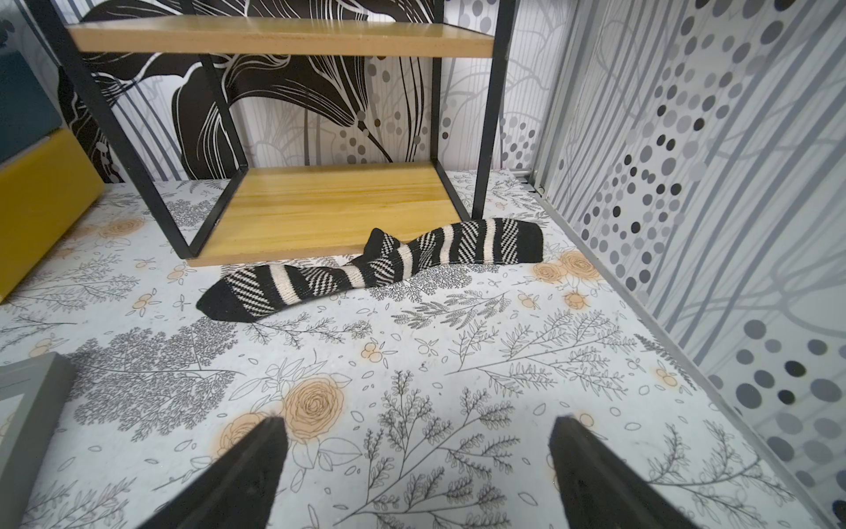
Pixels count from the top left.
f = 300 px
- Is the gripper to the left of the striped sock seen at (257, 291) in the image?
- no
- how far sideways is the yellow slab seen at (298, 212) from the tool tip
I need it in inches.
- left by 5.7 inches
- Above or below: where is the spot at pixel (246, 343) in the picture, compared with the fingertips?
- above
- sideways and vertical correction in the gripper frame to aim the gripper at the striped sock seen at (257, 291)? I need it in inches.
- left by 5.1 inches, down by 1.4 inches
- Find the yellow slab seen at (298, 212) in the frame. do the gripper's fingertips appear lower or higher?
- lower
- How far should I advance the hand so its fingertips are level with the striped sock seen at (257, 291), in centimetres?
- 13.8 centimetres
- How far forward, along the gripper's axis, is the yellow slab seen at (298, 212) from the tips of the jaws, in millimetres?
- 274 millimetres
